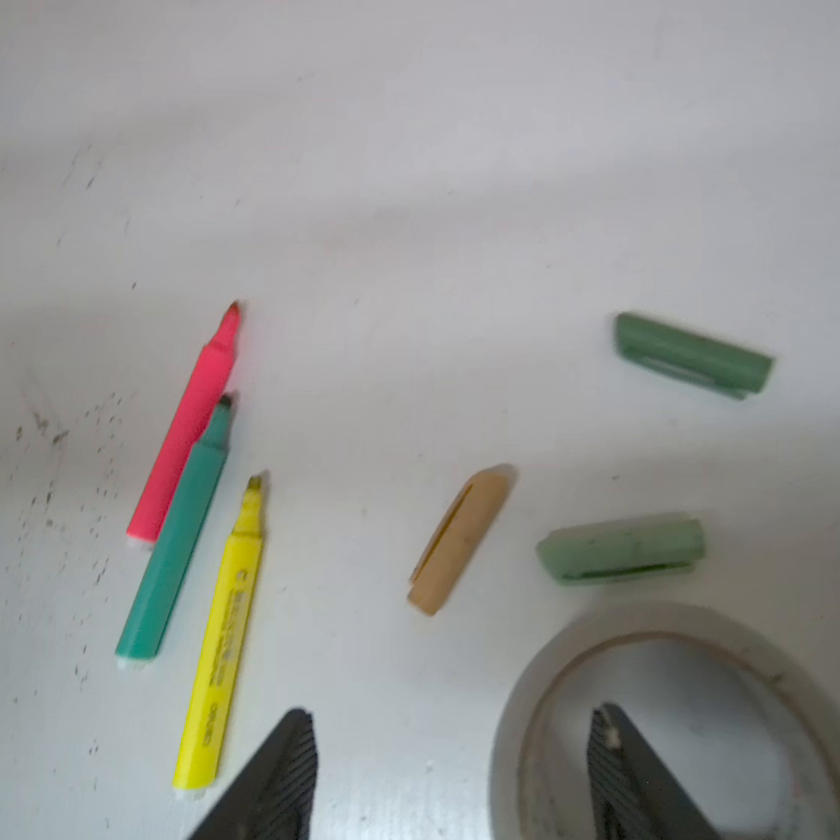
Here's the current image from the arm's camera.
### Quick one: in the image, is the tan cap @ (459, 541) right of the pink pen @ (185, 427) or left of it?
right

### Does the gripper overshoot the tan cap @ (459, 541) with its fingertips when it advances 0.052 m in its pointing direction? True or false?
false

